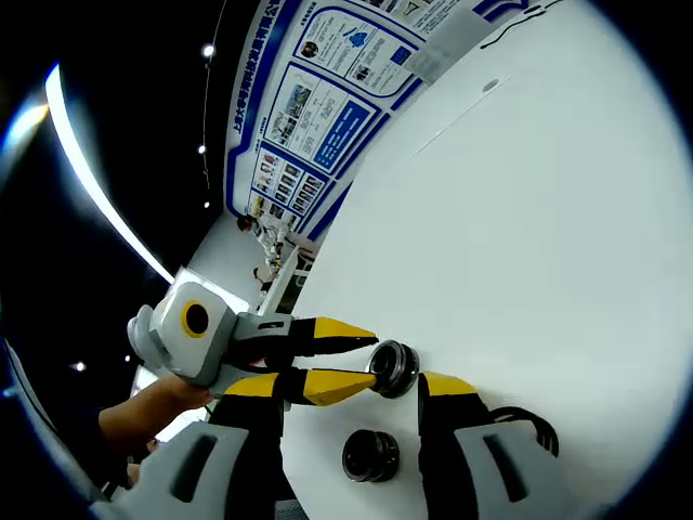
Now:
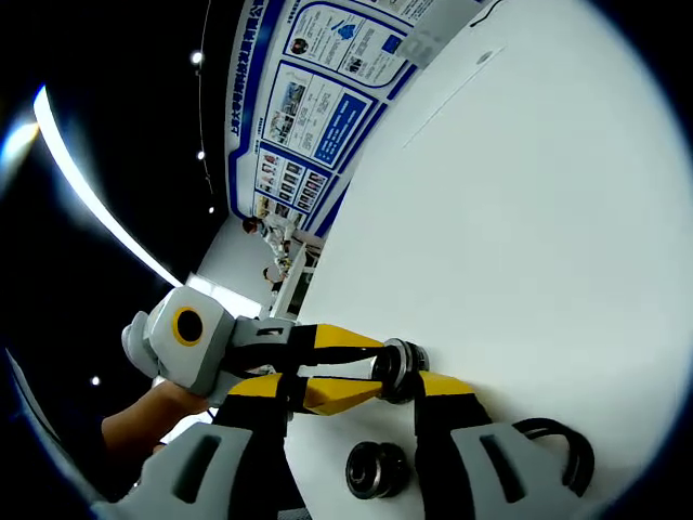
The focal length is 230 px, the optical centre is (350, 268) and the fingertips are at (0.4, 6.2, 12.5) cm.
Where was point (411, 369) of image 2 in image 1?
[405, 367]
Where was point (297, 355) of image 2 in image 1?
[297, 347]
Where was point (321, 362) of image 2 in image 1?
[318, 352]
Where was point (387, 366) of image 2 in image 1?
[383, 364]
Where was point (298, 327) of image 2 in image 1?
[297, 321]
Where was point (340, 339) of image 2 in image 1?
[337, 331]
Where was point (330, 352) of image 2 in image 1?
[328, 342]
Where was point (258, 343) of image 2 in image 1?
[260, 336]
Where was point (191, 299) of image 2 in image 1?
[198, 294]
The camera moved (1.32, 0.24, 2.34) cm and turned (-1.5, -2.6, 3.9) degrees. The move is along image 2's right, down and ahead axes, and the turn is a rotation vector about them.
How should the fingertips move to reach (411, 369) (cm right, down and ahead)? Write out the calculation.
Match in image 1: (405, 367)
Lens distortion: small
With the camera's turn undone = (405, 367) rotated by (1.5, 2.6, -3.9) degrees = (422, 357)
Parallax in y = 357 - 369 = -12 px
Pixels from centre = 357 - 268 = 89 px
Depth = (focal length * move down - pixels from centre * move ahead) / parallax = (230 * 0.24 - 89 * 2.34) / (-12) = (55.2 - 208.26) / (-12) = -153.06 / (-12) = 12.8 cm
Right of the camera: about 3.8 cm
Down from the camera: about 6.2 cm
Offset = (right, down, depth) - fingertips = (3.8, 6.2, 12.8) - (0.4, 6.2, 12.5) = (3.4, 0.0, 0.3) cm
Would the fingertips close on that exact spot? maybe
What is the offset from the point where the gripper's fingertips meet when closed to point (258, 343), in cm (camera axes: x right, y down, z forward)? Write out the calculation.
Match in image 1: (260, 336)
Lens distortion: too large to triangulate
Estimated depth: about 15.6 cm
Right of the camera: about -7.0 cm
Down from the camera: about 5.7 cm
Offset = (right, down, depth) - fingertips = (-7.0, 5.7, 15.6) - (0.4, 6.2, 12.5) = (-7.4, -0.5, 3.1) cm
Would the fingertips close on that exact spot? no
